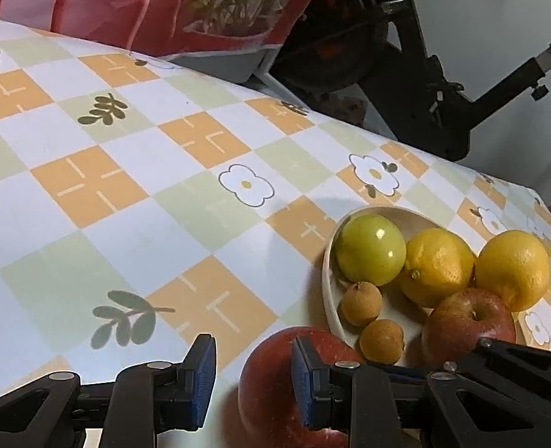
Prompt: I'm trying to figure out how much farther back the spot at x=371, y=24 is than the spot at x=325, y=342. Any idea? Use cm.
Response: The camera's distance to the spot at x=371, y=24 is greater than its distance to the spot at x=325, y=342 by 105.8 centimetres.

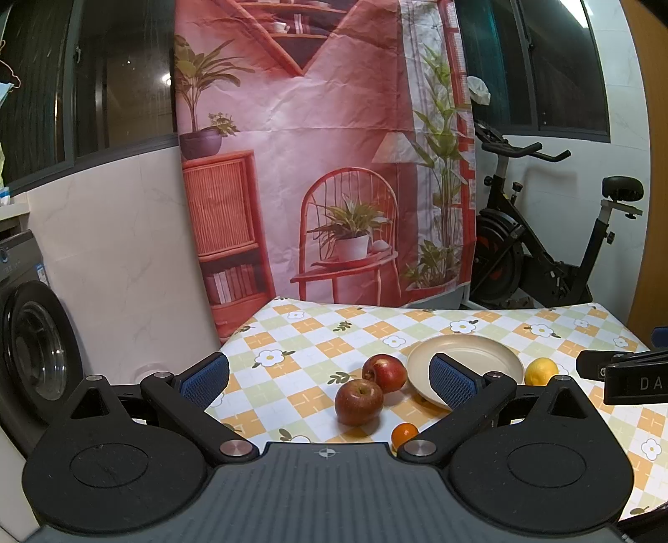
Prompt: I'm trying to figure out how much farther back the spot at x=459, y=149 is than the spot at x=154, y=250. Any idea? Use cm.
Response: The camera's distance to the spot at x=459, y=149 is greater than its distance to the spot at x=154, y=250 by 17.3 centimetres.

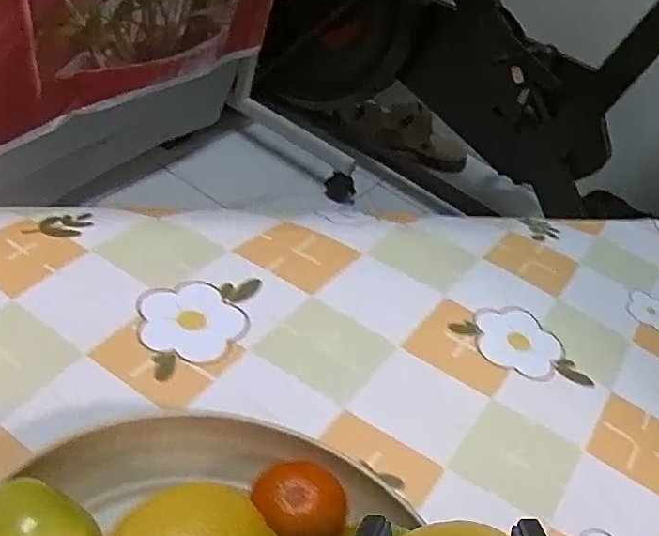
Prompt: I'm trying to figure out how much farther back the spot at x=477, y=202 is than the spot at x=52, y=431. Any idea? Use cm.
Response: The camera's distance to the spot at x=477, y=202 is greater than its distance to the spot at x=52, y=431 by 111.8 centimetres.

